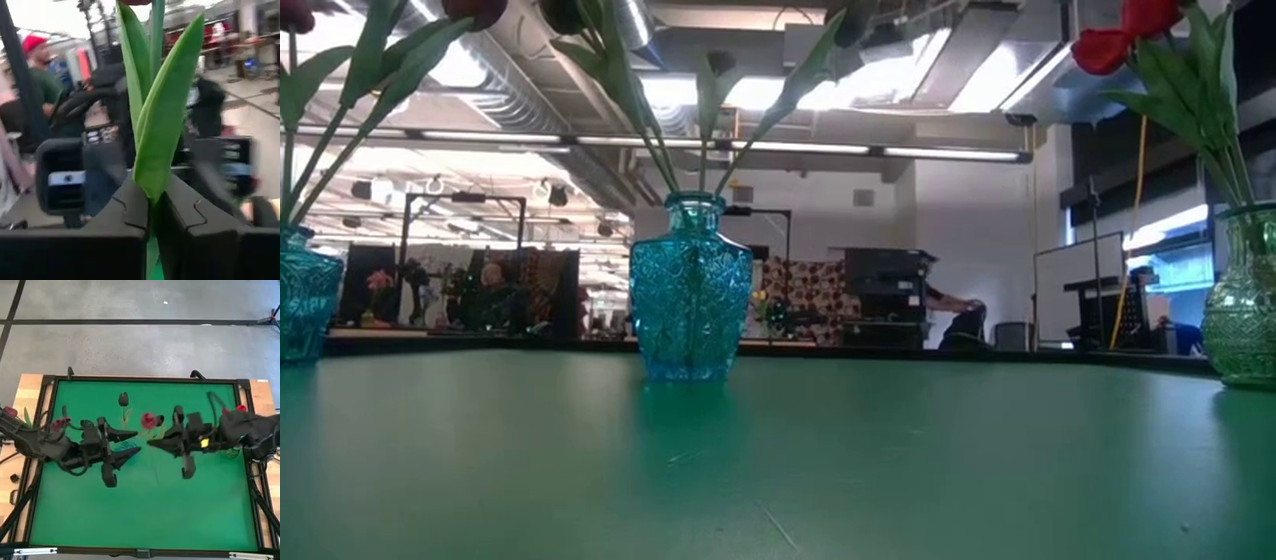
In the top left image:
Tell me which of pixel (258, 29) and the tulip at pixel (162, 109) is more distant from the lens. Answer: Pixel (258, 29).
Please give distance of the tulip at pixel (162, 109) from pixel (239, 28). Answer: 5.82 meters.
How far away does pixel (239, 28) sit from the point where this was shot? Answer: 5.12 meters.
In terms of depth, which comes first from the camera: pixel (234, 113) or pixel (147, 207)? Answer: Pixel (147, 207).
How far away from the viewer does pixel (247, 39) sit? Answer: 5.15 meters.
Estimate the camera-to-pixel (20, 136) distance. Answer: 2.91 meters.
